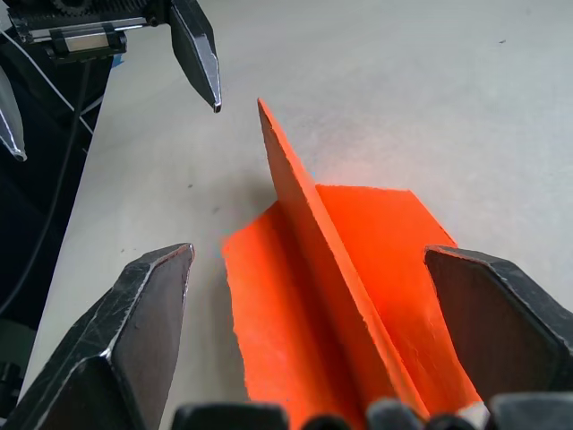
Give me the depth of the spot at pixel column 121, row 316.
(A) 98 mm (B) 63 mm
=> (B)
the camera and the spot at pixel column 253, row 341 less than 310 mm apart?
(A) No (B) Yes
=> (B)
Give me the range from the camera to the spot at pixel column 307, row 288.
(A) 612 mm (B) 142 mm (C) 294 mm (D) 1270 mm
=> (B)
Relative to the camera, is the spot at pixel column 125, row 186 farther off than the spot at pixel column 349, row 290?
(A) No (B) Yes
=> (B)
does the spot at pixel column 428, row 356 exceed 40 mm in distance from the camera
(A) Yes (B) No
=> (A)
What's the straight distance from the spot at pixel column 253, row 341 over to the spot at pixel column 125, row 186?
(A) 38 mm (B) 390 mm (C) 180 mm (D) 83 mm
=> (C)
